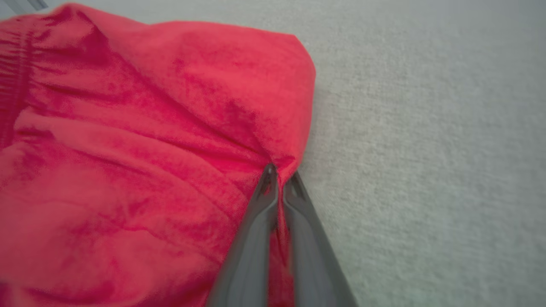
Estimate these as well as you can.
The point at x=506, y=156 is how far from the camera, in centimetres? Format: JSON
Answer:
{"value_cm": 9}
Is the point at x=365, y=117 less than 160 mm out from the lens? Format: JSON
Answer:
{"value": true}
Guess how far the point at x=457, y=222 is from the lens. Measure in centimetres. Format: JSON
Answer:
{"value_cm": 8}
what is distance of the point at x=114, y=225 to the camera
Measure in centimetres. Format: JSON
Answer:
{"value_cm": 9}
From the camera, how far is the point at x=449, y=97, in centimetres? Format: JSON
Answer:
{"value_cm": 12}
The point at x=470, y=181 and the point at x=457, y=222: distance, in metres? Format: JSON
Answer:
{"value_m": 0.02}
